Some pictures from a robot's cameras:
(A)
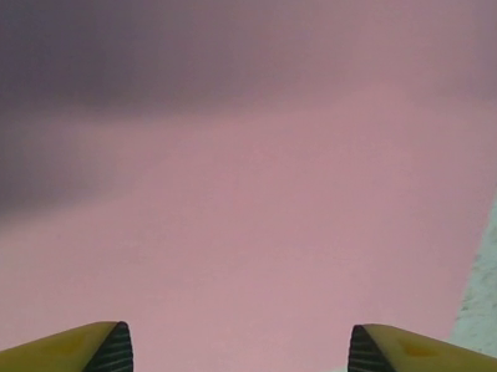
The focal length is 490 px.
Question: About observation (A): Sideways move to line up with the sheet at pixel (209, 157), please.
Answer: left 8 millimeters

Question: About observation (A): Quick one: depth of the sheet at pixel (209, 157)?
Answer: 130 millimeters

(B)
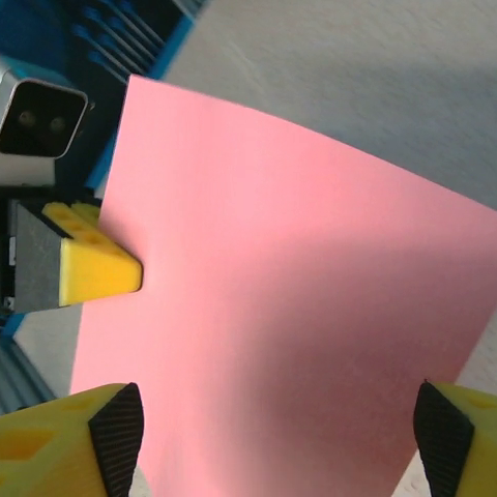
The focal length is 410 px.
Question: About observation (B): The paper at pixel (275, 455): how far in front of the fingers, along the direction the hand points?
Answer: 33 millimeters

